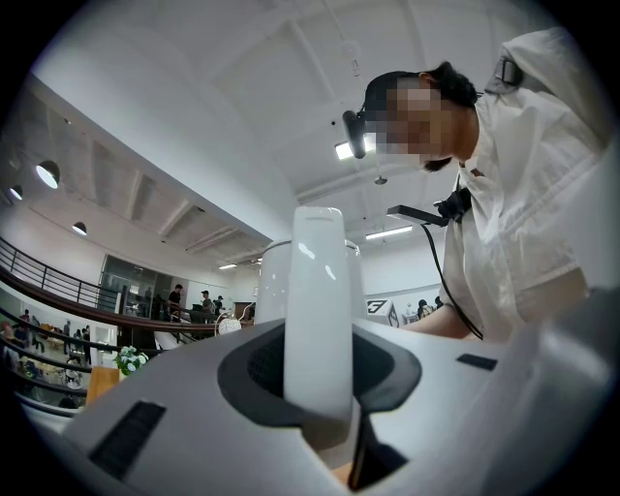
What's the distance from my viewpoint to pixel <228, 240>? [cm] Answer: 513.2 cm
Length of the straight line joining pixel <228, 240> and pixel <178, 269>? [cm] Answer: 261.5 cm
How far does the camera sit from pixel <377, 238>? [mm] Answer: 4822 mm
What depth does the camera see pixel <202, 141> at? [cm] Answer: 130.4 cm
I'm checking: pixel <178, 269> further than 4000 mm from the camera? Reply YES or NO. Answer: YES
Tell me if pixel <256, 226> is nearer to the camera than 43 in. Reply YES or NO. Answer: NO
